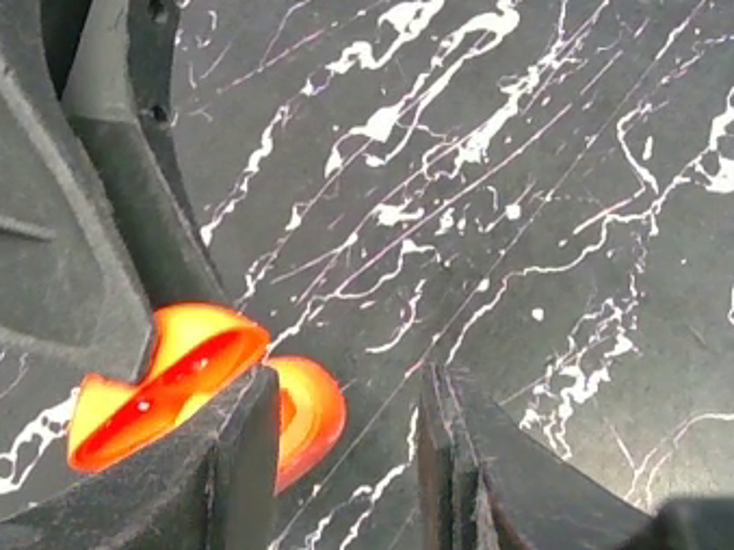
Comparing the spot at 483,113 with the spot at 572,449, the object at greater depth is the spot at 483,113.
Straight-line distance, the spot at 483,113 to the spot at 126,191: 230 mm.
Of the spot at 271,83 and the spot at 689,289, the more distant from the viewpoint is the spot at 271,83.
Measured from the camera, the spot at 596,131 is 378 mm away.
